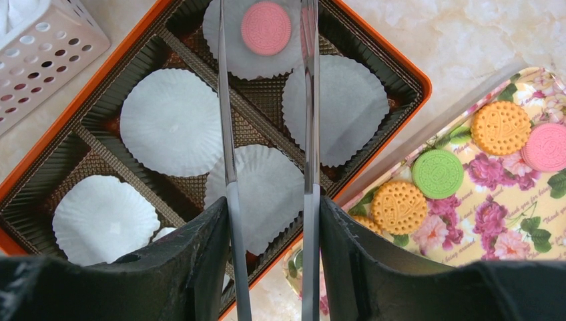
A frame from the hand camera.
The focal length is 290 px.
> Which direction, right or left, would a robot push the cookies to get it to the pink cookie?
left
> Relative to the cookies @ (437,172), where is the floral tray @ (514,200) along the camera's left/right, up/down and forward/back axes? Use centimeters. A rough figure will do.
right 7 / down 3 / forward 1
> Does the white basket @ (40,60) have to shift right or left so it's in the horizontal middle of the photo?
right
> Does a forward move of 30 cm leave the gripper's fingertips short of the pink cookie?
no
